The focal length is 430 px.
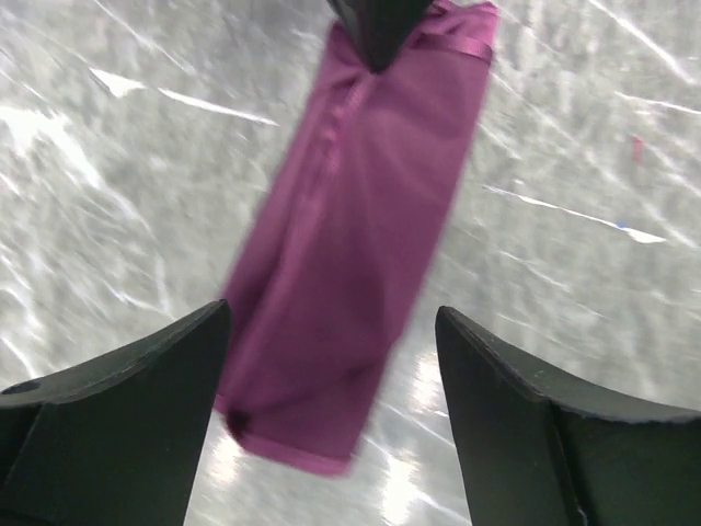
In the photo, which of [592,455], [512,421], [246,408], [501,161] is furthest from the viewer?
[501,161]

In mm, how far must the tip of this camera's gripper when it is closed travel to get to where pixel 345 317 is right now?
68

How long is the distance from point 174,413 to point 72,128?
18.7cm

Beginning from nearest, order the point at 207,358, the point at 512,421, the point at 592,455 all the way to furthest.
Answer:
the point at 592,455, the point at 512,421, the point at 207,358

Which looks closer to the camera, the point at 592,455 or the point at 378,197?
the point at 592,455

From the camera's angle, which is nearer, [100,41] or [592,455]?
[592,455]

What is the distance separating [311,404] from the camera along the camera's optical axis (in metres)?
0.217

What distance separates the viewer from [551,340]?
0.233 meters

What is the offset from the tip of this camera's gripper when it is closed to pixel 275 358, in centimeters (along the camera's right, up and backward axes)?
(-3.1, -2.9, -6.5)

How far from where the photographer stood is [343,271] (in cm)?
21.6

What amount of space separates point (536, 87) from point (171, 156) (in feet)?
0.675

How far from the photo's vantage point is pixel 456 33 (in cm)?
21.9

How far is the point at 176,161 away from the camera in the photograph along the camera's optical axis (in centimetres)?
22.3

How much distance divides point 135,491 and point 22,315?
174 mm

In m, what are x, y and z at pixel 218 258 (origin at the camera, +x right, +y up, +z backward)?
(-0.067, 0.004, -0.222)

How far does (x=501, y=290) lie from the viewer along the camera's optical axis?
0.762 ft

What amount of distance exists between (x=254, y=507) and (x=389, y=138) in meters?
0.199

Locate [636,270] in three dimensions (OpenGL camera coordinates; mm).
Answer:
(163, -2, -240)

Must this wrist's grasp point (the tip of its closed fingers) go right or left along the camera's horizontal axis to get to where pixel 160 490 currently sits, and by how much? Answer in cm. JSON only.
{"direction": "left", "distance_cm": 3.8}

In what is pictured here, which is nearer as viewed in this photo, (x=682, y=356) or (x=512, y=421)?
(x=512, y=421)

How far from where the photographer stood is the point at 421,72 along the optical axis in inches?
8.79

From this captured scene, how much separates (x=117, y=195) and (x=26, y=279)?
0.200 feet

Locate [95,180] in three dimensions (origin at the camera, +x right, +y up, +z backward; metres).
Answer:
(-0.131, 0.044, -0.219)

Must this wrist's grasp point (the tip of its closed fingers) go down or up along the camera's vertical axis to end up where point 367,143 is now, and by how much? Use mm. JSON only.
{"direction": "up", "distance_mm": 80}

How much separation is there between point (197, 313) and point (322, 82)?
0.148m

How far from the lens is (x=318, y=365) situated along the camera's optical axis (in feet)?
0.709

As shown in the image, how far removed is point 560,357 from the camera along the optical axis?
0.763 ft
